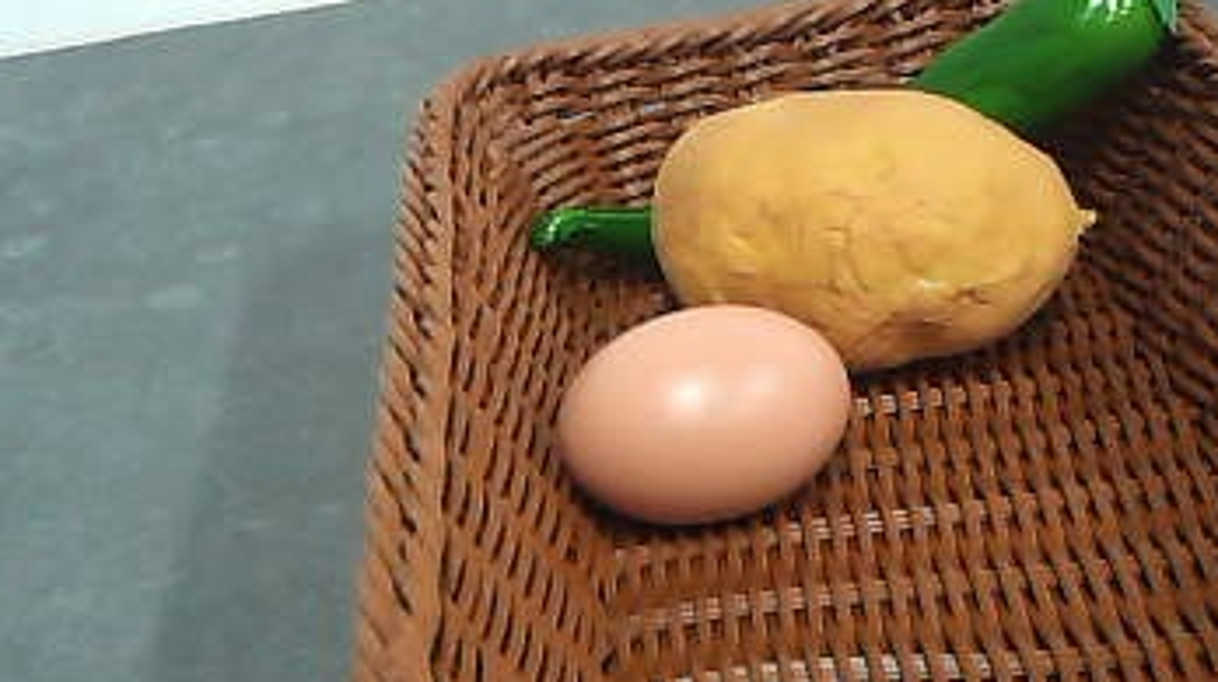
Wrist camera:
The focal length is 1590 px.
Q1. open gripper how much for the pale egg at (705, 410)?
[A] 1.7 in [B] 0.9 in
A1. [A] 1.7 in

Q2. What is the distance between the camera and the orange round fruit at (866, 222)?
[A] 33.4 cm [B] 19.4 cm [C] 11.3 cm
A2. [A] 33.4 cm

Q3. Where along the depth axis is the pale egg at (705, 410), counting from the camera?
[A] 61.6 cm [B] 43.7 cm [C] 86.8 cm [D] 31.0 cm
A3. [D] 31.0 cm

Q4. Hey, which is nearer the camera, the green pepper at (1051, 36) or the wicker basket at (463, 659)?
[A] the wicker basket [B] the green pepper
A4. [A] the wicker basket

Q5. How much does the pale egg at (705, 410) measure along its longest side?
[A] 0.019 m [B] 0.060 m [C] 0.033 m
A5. [B] 0.060 m

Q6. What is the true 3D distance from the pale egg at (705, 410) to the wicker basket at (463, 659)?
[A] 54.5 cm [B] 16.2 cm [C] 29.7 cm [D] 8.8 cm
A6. [D] 8.8 cm

